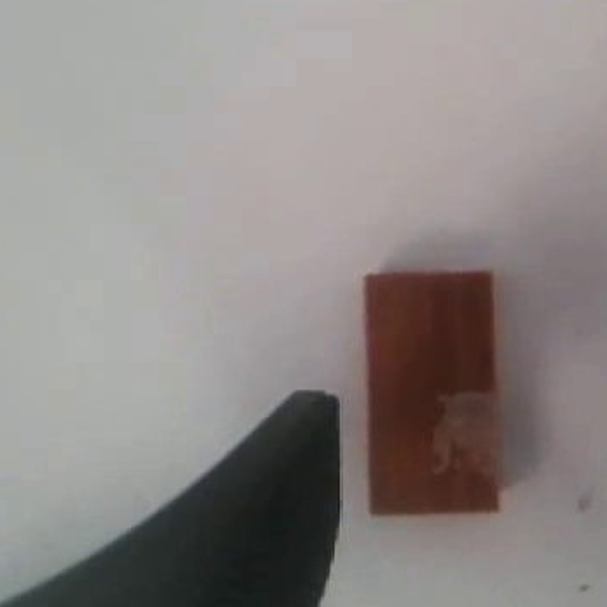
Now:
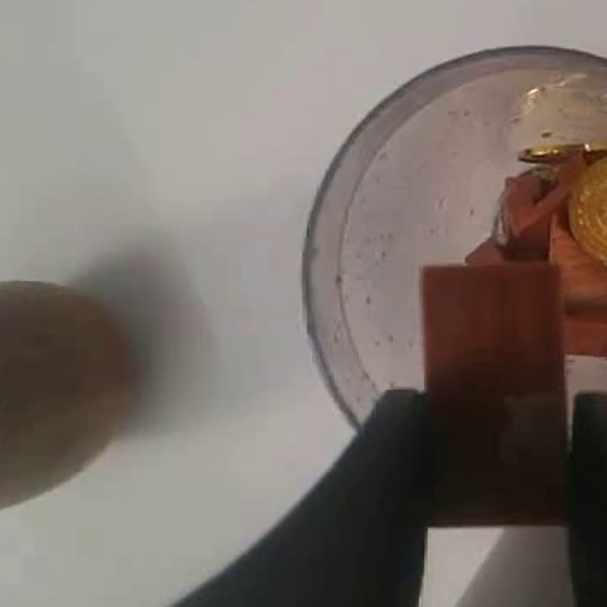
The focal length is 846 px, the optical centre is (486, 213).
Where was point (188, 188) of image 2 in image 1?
out of view
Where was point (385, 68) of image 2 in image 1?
out of view
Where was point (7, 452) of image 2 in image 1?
out of view
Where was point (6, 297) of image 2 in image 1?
out of view
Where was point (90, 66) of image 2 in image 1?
out of view
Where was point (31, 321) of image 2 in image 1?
out of view
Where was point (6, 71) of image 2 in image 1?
out of view
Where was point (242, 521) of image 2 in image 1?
out of view
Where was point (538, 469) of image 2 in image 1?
moved
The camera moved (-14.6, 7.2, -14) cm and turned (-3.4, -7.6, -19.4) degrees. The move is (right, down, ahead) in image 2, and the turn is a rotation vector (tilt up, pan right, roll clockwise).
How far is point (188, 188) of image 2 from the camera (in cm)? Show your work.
Match in image 1: out of view, so can't triangulate
Estimated depth ≈ 32.8 cm
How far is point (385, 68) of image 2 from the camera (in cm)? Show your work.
Match in image 1: out of view, so can't triangulate
Estimated depth ≈ 31.3 cm
